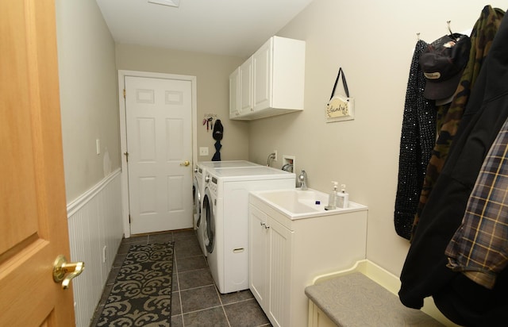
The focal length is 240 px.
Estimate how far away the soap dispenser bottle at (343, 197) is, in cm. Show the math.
Endpoints: (342, 184), (342, 208)
Real size ≈ 15.8 cm
Apparent size = 208 − 184 = 24 px
Distance from the camera = focal length × real size ÷ apparent size = 240 × 15.8 ÷ 24 = 158.0 cm
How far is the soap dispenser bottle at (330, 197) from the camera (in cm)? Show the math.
Endpoints: (336, 181), (329, 210)
Real size ≈ 20.1 cm
Apparent size = √((336 − 329)² + (210 − 181)²) = 30 px
Distance from the camera = focal length × real size ÷ apparent size = 240 × 20.1 ÷ 30 = 160.8 cm
